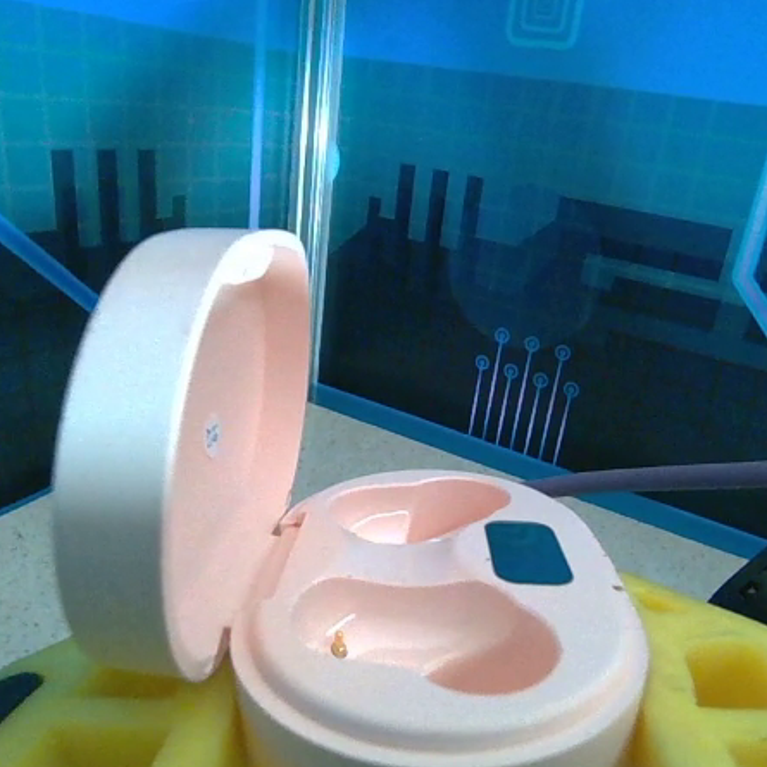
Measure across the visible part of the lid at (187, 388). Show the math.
True size ≈ 3.9 cm
Edge pixels: (140, 671), (214, 229)
Apparent size = √((214 − 140)² + (671 − 229)²) = 448 px
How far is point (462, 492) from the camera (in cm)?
9.3
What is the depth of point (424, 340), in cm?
82.6
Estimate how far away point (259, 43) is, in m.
0.71
